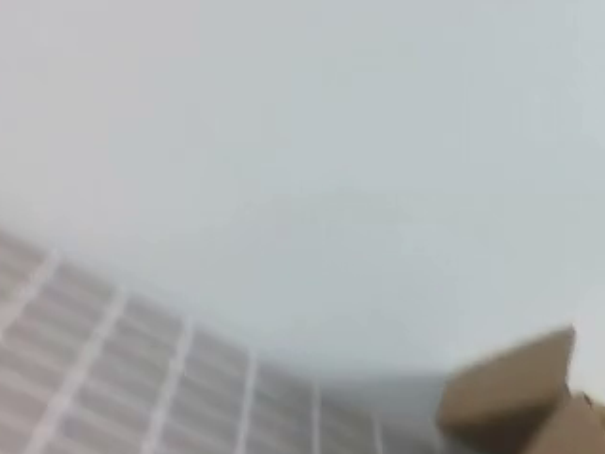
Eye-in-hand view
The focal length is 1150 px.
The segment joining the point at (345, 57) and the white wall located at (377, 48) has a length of 2.1 centimeters.
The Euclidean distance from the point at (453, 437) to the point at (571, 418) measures 19.3 centimeters.
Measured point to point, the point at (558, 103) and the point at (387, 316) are 18.1 centimeters apart.
